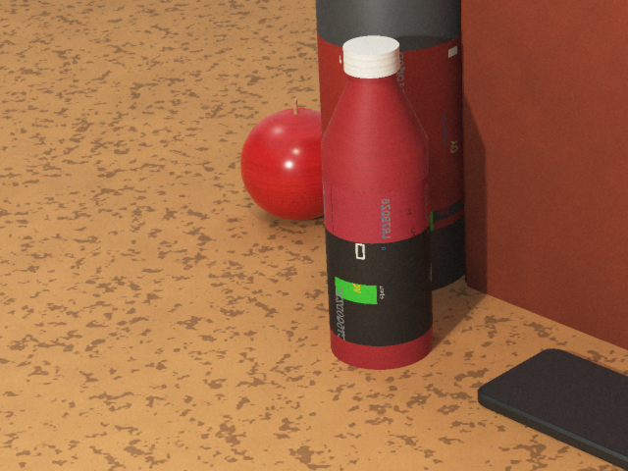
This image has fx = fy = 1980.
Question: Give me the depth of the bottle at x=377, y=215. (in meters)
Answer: Approx. 1.065 m.

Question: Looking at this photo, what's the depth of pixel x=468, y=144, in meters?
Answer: Approx. 1.151 m.

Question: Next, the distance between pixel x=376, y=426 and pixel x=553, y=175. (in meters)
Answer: Approx. 0.179 m.

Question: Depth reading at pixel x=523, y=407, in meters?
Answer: Approx. 1.046 m.

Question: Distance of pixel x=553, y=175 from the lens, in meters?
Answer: Approx. 1.109 m.

